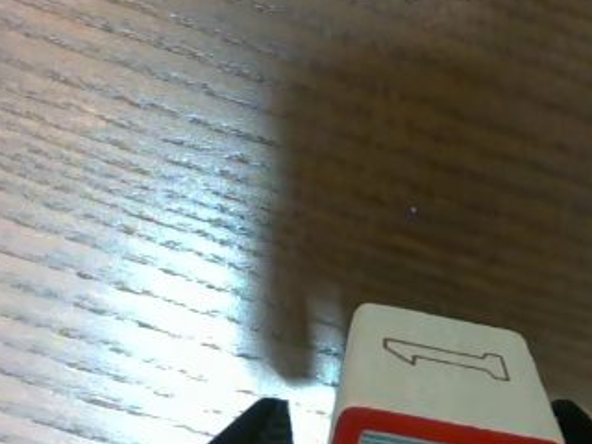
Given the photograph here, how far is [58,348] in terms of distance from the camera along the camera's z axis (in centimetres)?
11.4

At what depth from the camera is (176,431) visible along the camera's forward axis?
0.381 ft

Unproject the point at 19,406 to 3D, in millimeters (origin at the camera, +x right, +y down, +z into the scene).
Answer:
(-49, 33, 119)

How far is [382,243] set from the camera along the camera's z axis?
0.326 ft

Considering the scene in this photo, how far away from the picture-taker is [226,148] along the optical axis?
99 mm

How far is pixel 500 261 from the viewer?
9.7cm

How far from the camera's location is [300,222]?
0.330 ft

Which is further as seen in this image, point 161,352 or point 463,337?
point 161,352

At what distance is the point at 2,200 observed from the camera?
0.11m

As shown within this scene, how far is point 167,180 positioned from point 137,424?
0.153ft

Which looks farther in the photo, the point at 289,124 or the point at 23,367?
the point at 23,367

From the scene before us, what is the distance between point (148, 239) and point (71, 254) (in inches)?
0.53

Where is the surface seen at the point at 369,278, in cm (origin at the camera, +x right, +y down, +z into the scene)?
(1.3, 1.0, 10.1)

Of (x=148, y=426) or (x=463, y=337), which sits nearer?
(x=463, y=337)

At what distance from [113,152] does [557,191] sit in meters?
0.07

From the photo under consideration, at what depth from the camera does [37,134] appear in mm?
103

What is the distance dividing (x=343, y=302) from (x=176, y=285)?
0.093ft

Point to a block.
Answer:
[437, 372]
